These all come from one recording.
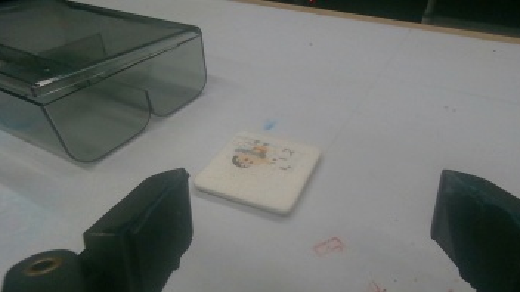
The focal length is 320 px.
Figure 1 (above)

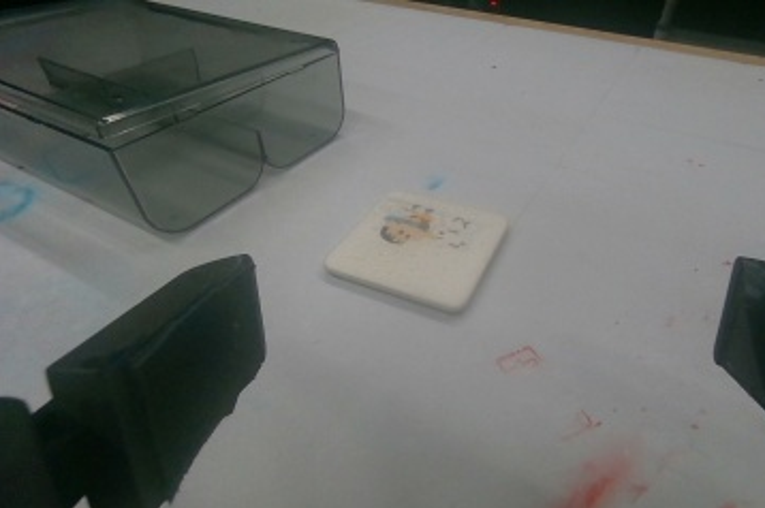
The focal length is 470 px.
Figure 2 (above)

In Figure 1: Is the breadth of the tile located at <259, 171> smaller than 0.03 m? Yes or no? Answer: No
